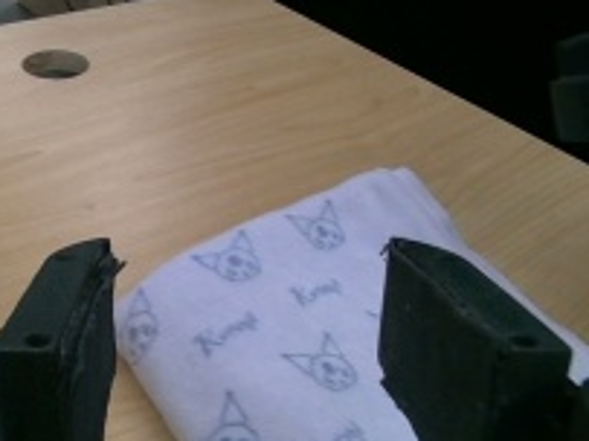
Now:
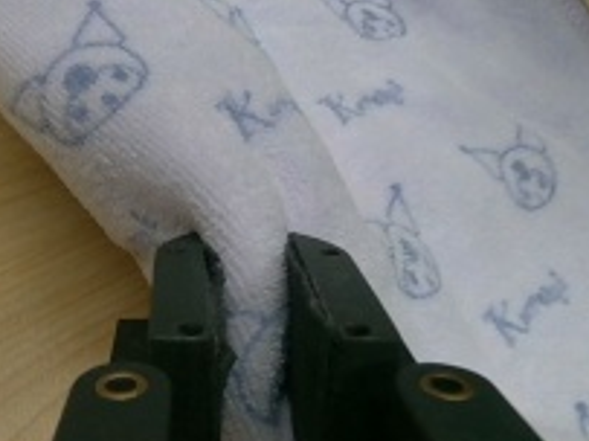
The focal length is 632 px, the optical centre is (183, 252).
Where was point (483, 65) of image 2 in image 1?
hidden
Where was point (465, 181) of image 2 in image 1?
hidden
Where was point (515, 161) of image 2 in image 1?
hidden
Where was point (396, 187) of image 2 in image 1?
hidden
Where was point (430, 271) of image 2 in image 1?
out of view
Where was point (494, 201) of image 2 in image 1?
out of view
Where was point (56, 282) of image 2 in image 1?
out of view
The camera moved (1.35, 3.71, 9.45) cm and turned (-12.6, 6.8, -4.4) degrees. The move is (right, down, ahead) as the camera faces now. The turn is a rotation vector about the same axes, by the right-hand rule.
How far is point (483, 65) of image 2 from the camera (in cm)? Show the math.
Same point in image 1: hidden, so can't triangulate
Depth by eye: about 17.5 cm
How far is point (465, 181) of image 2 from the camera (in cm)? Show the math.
Same point in image 1: hidden, so can't triangulate
Depth by eye: about 15.6 cm
